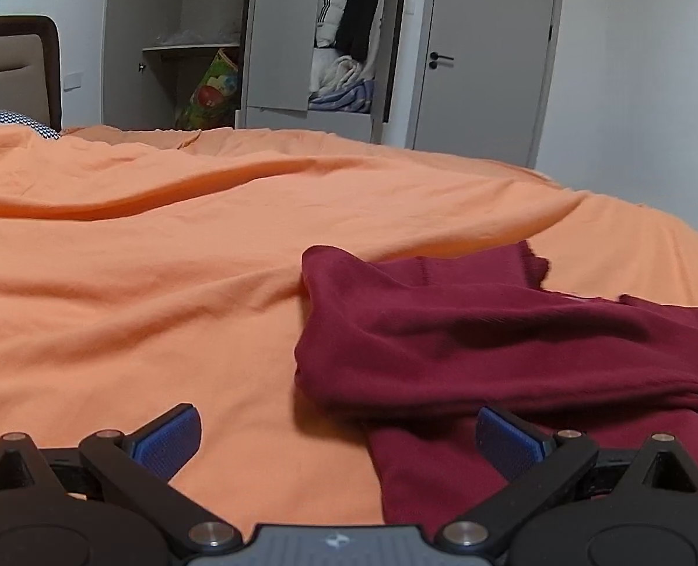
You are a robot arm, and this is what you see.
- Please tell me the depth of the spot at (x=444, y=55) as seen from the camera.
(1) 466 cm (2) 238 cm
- 2
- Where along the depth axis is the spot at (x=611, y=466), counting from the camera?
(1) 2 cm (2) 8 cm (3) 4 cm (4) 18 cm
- 2
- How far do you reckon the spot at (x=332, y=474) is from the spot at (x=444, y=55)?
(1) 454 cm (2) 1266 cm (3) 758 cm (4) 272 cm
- 4
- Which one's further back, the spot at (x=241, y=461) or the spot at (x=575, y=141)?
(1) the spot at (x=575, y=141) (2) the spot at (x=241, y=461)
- 1
